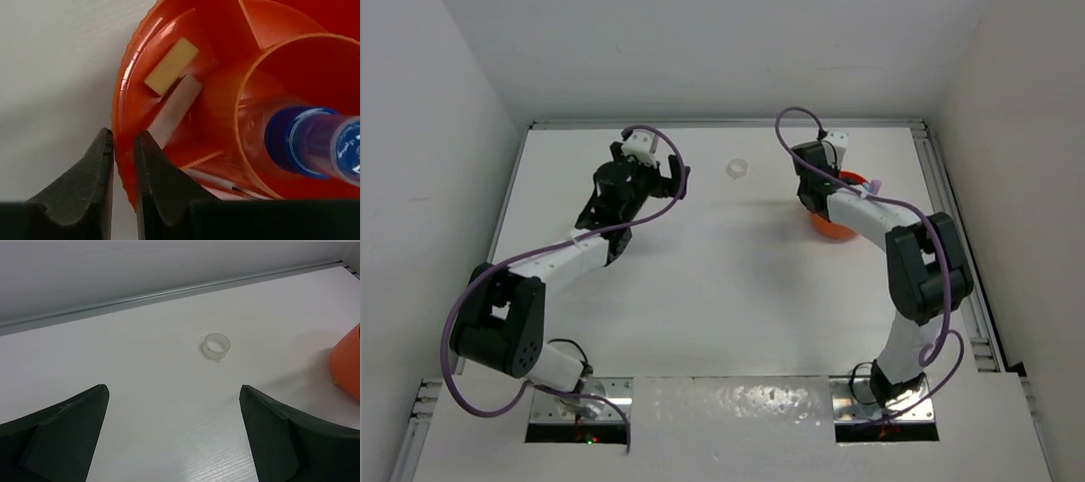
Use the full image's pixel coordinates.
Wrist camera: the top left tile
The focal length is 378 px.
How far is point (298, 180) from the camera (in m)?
0.14
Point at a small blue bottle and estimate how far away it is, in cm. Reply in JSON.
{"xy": [325, 140], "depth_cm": 9.9}
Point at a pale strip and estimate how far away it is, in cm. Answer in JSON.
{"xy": [174, 108], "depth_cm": 19.4}
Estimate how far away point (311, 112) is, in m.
0.12
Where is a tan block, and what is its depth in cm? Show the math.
Location: (170, 66)
Edges: (153, 89), (192, 43)
Size in the image = sqrt((192 - 153)^2 + (89 - 43)^2) = 60 px
True size: about 3.1 cm
Depth = focal length * true size / size in the image = 378 * 3.1 / 60 = 19.5 cm
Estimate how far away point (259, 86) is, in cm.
18.4
